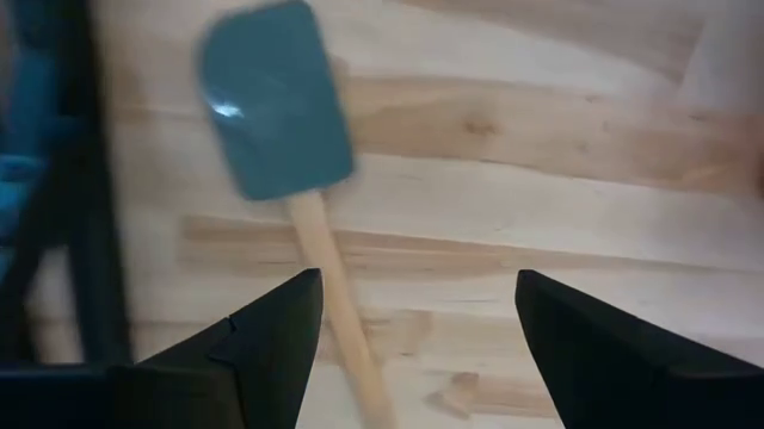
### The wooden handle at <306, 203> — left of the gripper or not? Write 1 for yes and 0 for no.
1

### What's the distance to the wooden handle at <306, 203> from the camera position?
Estimated at 8.4 inches.

